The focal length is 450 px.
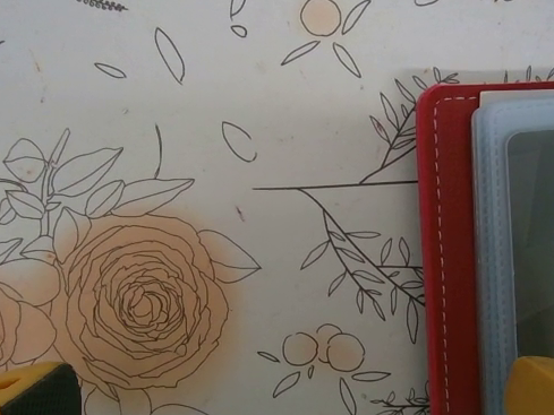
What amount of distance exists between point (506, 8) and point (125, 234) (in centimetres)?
10.2

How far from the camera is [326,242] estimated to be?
0.10 m

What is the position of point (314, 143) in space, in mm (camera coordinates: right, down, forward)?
(9, -15, 102)

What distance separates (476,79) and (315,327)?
0.07m

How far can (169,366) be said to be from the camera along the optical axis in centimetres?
10.2

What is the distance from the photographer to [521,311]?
0.09m

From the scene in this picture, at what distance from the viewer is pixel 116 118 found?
101 millimetres

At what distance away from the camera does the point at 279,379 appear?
0.338 ft

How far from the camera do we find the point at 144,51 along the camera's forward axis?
10.1 cm

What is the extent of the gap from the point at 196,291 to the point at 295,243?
0.082 feet

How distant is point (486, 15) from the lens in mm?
102

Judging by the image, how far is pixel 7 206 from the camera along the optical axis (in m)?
0.10

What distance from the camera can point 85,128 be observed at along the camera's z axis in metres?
0.10

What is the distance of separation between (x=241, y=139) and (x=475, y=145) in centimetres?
5.0

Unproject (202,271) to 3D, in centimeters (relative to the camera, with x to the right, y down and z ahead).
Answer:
(-1.7, 1.5, 10.2)

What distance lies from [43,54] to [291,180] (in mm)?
62

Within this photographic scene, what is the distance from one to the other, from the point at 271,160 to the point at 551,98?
0.06 metres

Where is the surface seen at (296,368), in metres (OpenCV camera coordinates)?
(0.005, 0.038, 0.103)
